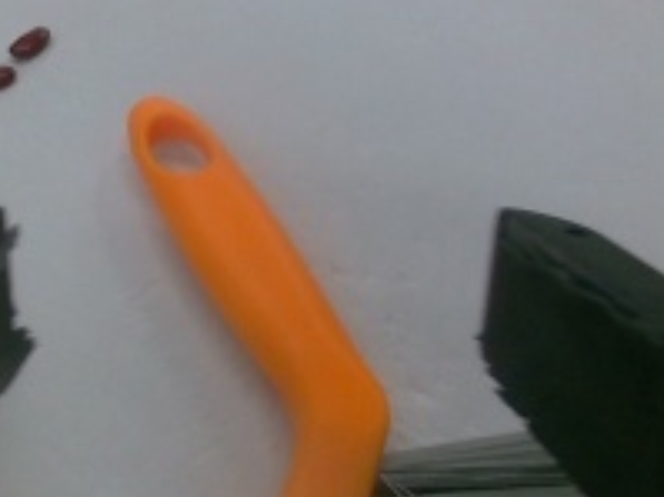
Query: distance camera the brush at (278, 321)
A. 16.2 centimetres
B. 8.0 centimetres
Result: A
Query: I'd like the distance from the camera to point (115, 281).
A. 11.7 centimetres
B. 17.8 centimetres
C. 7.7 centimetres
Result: B
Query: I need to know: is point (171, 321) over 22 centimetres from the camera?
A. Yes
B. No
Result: B
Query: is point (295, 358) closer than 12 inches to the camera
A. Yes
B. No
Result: A
